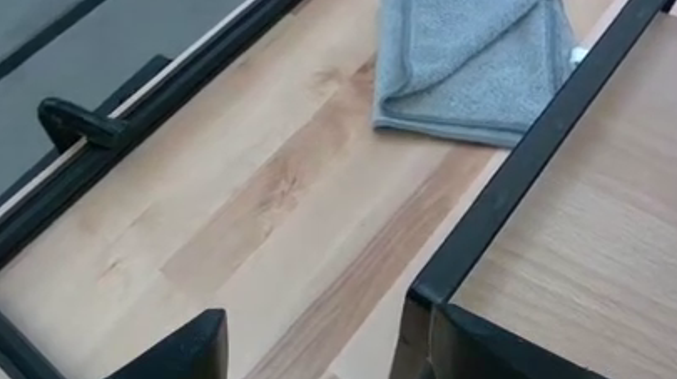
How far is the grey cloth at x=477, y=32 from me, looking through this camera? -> Roughly 431 mm from the viewpoint.
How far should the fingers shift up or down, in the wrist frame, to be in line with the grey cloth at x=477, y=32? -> Move 61 mm up.
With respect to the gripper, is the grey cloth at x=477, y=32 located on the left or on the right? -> The answer is right.
